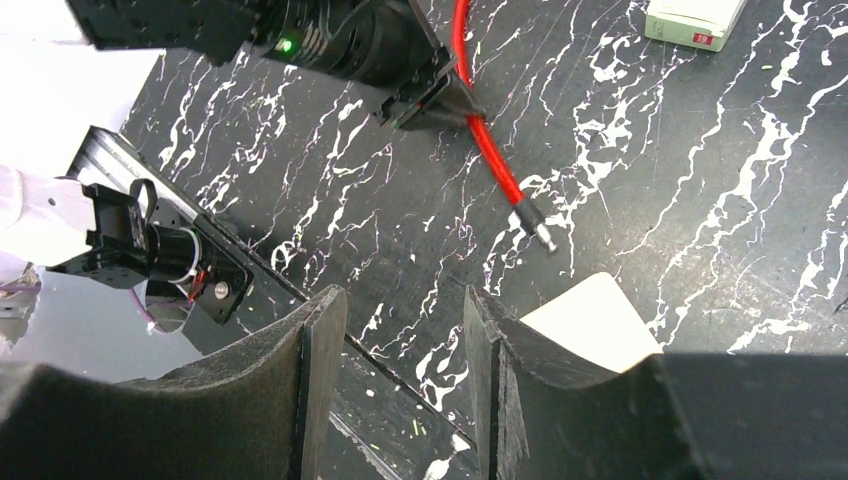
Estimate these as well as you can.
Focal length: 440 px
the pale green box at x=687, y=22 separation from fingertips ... 31 cm
